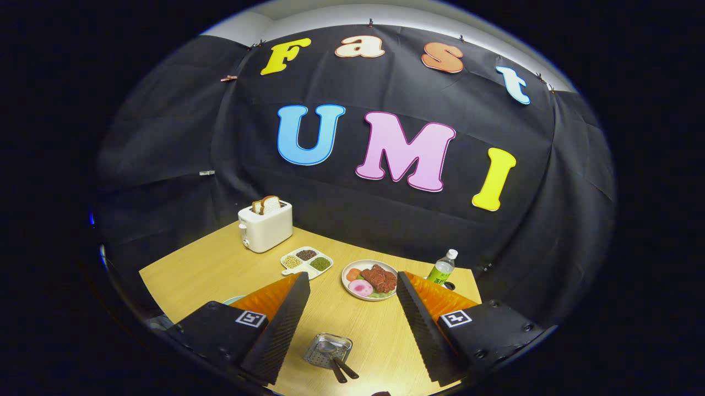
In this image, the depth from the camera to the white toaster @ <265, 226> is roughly 599 millimeters.
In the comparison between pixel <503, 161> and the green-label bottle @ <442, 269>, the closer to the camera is the green-label bottle @ <442, 269>.
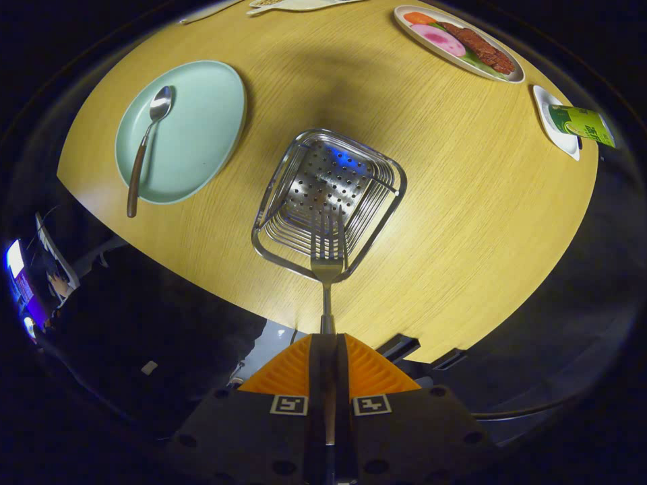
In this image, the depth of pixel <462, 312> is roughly 279 millimeters.
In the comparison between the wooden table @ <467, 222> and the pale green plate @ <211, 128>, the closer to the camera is the pale green plate.
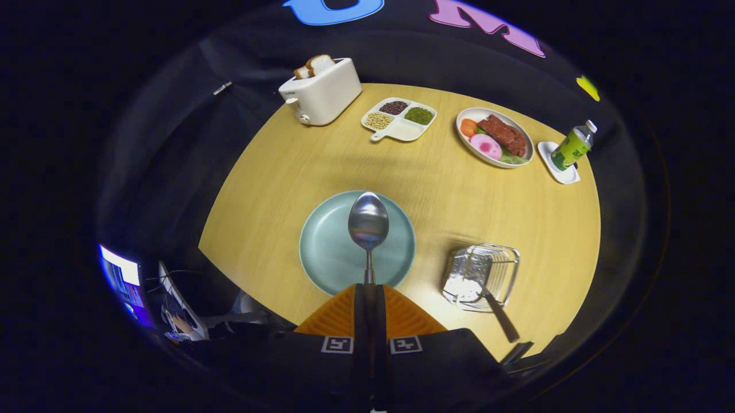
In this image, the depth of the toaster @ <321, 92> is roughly 346 millimeters.
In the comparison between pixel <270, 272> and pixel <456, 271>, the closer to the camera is pixel <456, 271>.
